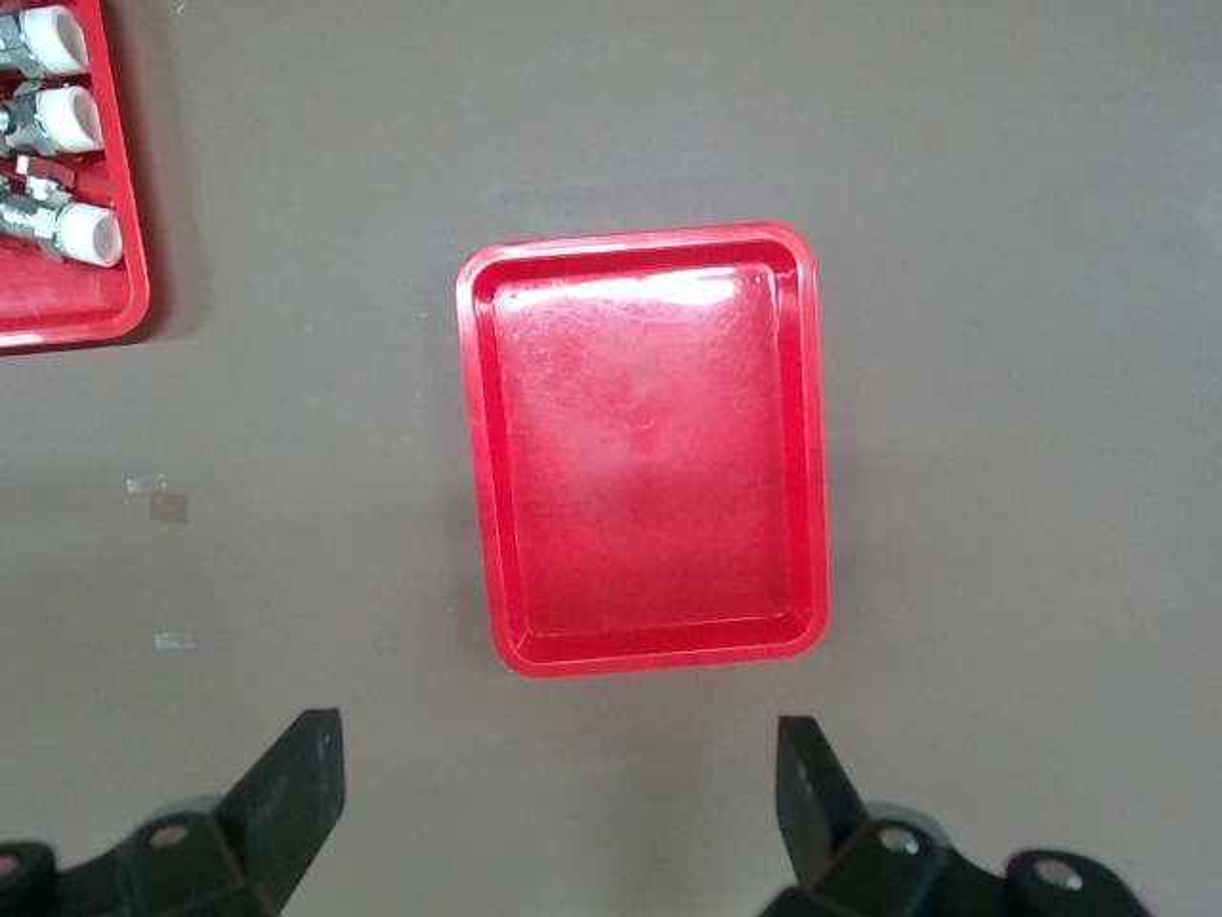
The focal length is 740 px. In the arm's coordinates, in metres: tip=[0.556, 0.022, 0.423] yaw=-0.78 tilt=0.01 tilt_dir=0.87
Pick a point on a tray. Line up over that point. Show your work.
Tray: at (642, 363)
Spot straight below the gripper: (597, 478)
Offset right in the picture ≈ 0.037 m
Offset up in the picture ≈ 0.090 m
Picture right, in the arm's axes = (cos(yaw), sin(yaw)) = (cos(-0.78), sin(-0.78)) = (0.711, -0.703)
Picture up, in the arm's axes = (-sin(yaw), cos(yaw)) = (0.703, 0.711)
Move = offset right × picture right + offset up × picture up = 0.037 × (0.711, -0.703) + 0.090 × (0.703, 0.711) = (0.090, 0.038) m
Goal = tip + move = (0.556, 0.022) + (0.090, 0.038) = (0.646, 0.060) m
Distance to move = √(0.090² + 0.038²) = 0.098 m
Lined up already (within 0.02 m)? 0.098 ≥ 0.02, so no
